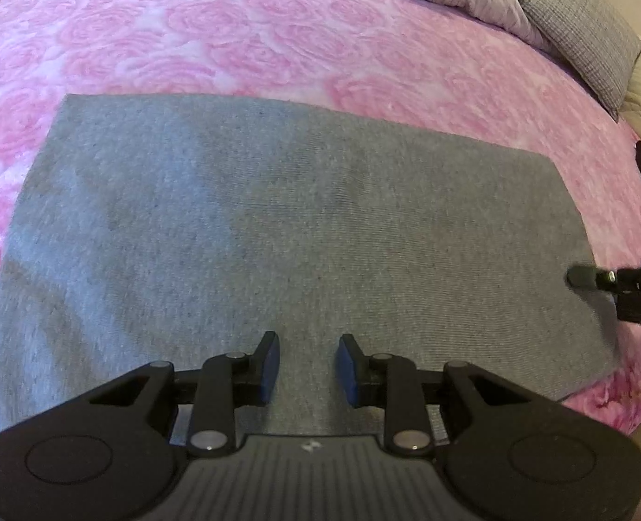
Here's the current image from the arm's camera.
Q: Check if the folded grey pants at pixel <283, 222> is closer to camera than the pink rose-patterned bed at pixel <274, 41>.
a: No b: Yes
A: b
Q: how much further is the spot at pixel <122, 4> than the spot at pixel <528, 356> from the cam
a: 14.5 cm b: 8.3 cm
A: a
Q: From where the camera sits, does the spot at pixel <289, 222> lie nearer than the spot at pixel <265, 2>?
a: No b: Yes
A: b
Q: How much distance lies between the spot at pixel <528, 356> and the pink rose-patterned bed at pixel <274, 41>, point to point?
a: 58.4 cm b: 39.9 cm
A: b
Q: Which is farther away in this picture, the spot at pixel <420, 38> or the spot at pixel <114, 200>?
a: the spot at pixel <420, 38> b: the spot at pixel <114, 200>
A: a
